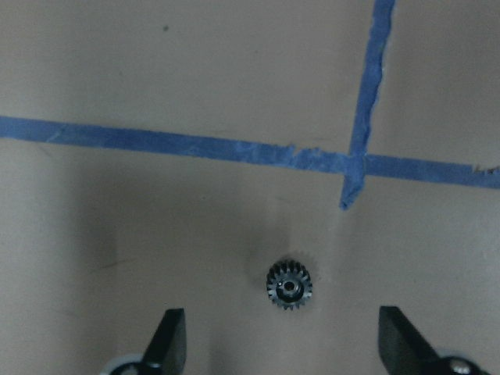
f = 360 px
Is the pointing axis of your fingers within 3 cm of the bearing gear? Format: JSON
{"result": true}

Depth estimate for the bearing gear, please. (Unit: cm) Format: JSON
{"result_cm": 17}

